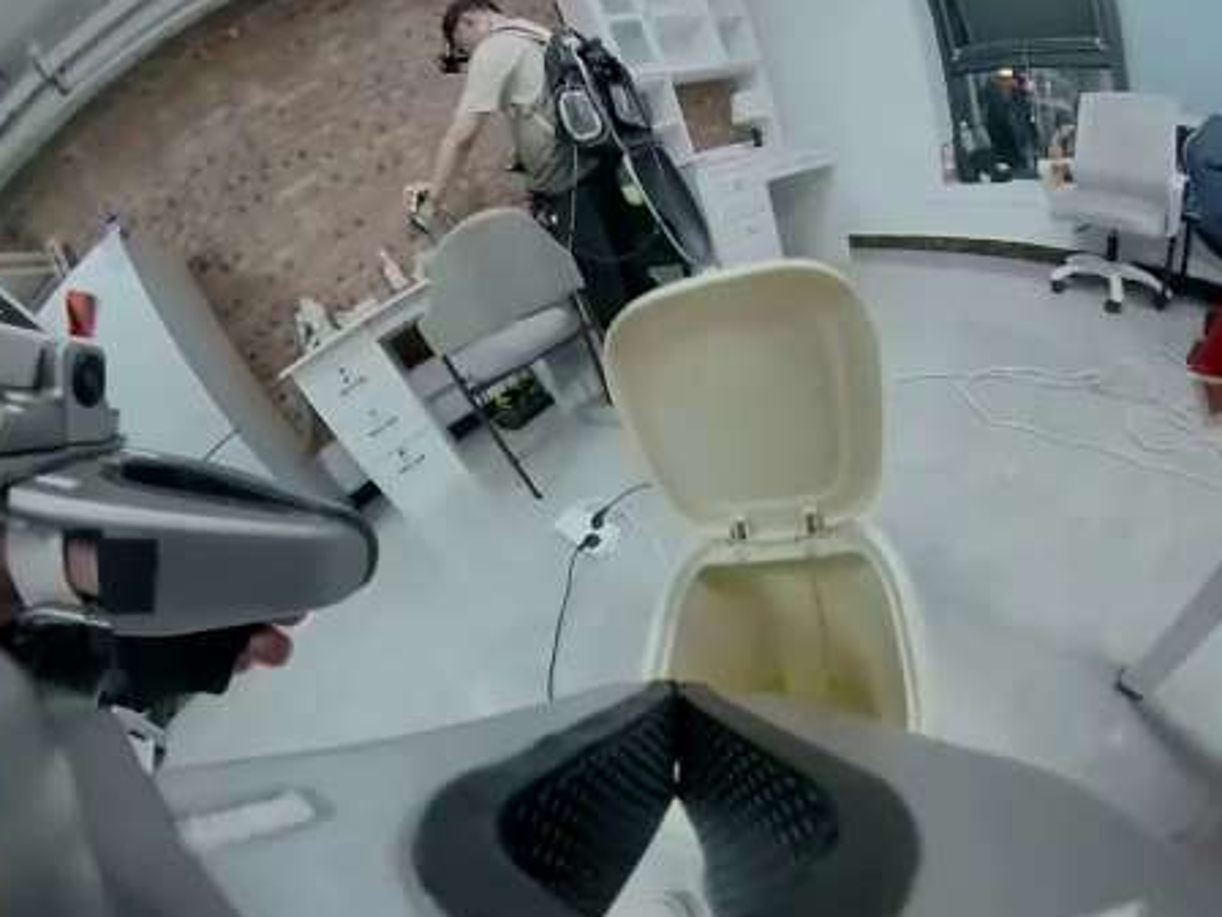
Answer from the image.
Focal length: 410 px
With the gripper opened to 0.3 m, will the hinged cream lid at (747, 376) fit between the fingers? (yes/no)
yes
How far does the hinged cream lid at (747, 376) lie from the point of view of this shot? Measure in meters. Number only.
0.265
